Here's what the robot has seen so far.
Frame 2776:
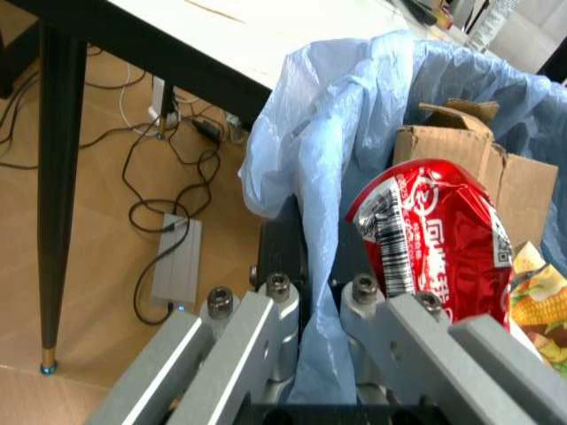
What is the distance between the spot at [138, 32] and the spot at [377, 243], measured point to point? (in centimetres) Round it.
25 centimetres

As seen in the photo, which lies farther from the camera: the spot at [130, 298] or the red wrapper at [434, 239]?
the spot at [130, 298]

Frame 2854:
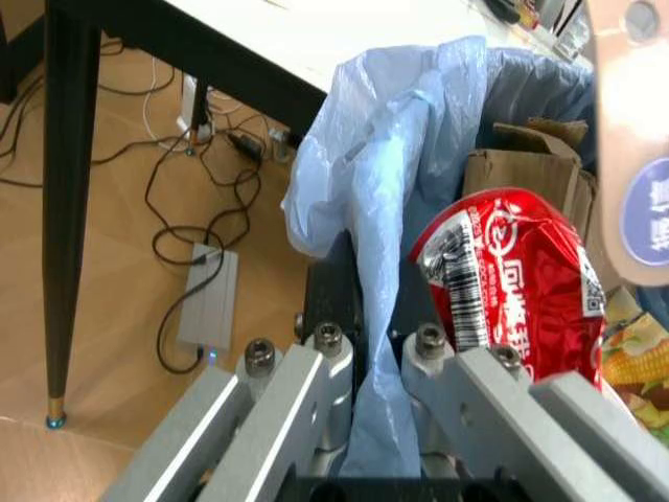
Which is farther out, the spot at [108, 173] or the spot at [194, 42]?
the spot at [108, 173]

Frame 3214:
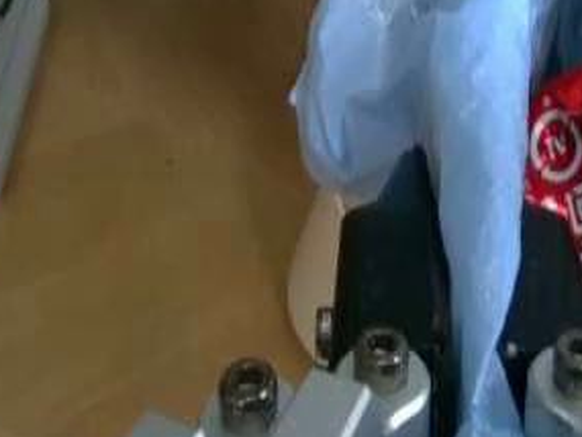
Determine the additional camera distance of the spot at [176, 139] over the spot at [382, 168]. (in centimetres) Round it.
87 centimetres

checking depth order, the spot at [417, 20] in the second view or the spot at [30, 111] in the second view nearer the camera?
the spot at [417, 20] in the second view

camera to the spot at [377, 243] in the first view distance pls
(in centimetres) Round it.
13 centimetres

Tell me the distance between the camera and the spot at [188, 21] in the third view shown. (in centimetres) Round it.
110 centimetres

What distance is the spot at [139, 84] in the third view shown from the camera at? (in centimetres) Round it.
102 centimetres

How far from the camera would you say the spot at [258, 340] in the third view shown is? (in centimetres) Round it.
92 centimetres

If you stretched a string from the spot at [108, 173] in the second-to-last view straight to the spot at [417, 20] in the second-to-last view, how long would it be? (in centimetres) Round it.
97 centimetres

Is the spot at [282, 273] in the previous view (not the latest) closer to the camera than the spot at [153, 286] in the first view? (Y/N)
N

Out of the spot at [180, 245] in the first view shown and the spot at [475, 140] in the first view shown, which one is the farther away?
the spot at [180, 245] in the first view shown

